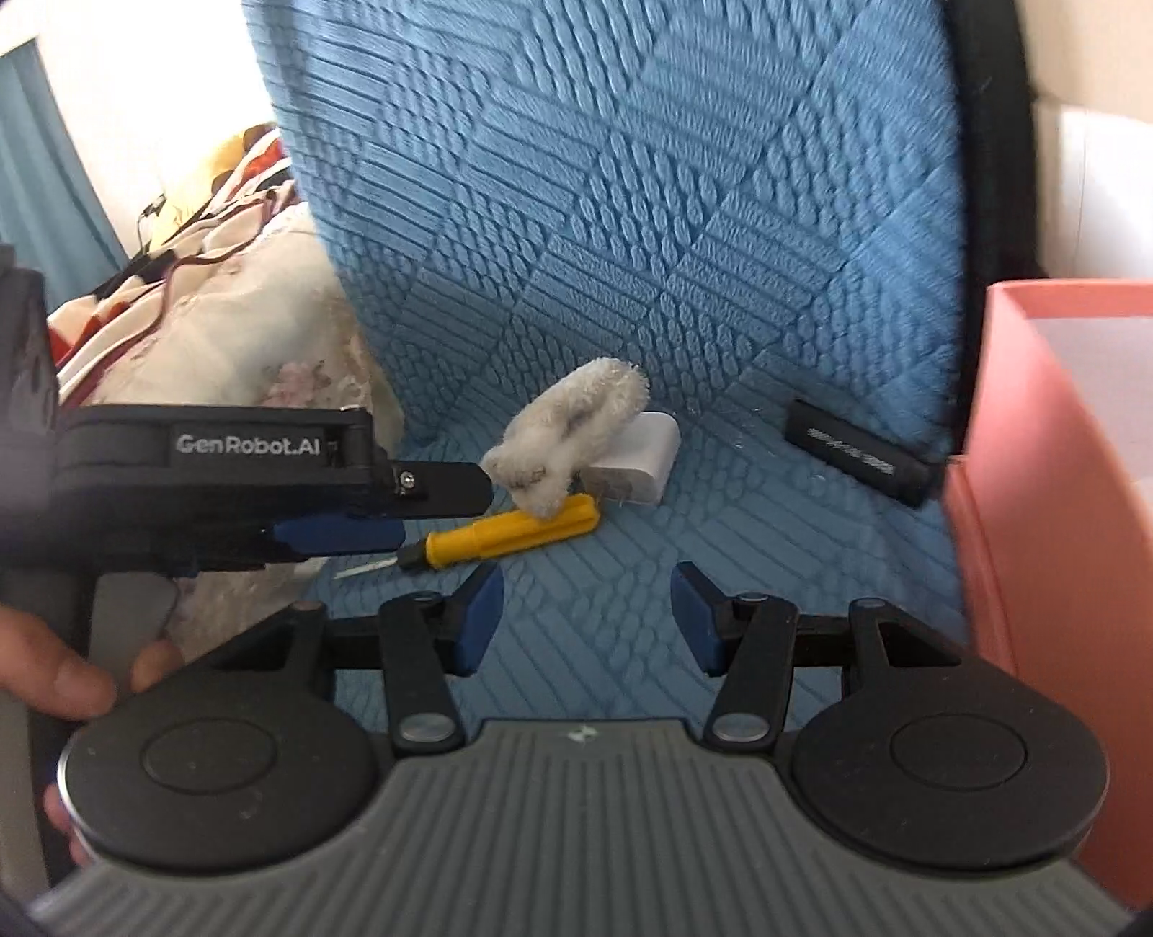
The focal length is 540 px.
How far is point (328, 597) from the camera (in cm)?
29.1
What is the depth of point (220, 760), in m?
0.042
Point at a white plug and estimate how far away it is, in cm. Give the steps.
Pixel: (638, 458)
Endpoints: (615, 501), (647, 411)
Size in the image = sqrt((647 - 615)^2 + (501 - 411)^2) = 96 px
Real size ≈ 5.1 cm
Distance from the camera = focal length * real size / size in the image = 540 * 5.1 / 96 = 28.7 cm
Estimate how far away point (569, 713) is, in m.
0.203
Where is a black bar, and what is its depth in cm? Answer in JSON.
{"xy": [855, 451], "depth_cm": 24.2}
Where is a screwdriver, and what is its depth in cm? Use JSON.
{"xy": [505, 541], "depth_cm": 27.6}
